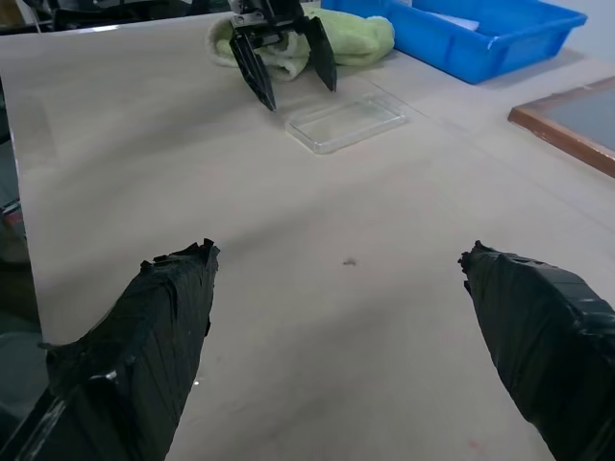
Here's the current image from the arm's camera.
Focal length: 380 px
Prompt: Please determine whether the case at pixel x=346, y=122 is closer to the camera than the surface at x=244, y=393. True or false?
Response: false

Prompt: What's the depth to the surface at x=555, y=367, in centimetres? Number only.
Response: 6.5

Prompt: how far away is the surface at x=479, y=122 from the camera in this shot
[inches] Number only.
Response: 15.9

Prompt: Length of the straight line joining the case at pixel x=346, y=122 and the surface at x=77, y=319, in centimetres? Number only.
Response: 28.6

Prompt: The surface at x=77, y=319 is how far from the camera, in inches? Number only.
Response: 8.2

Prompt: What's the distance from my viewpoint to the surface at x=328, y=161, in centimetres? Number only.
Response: 32.8

